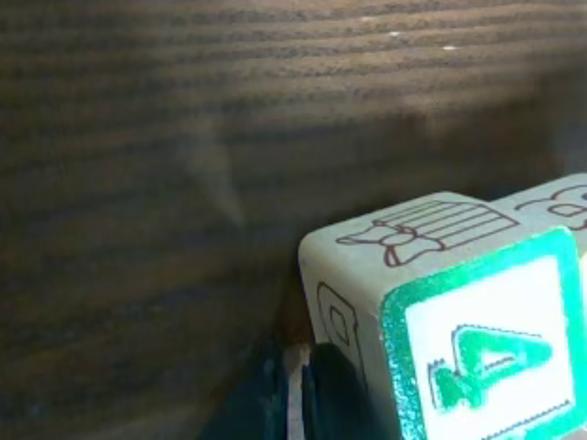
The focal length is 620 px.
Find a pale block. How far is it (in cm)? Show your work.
Location: (440, 280)
Edge pixels: (357, 367), (582, 297)
Span in the image = sqrt((582 - 357)**2 + (367 - 297)**2) = 236 px
Actual span ~ 3.1 cm
Distance = focal length * actual span / span in the image = 620 * 3.1 / 236 = 8.1 cm
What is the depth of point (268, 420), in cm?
7.1
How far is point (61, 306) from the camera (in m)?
0.082
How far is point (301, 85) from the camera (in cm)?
10.1
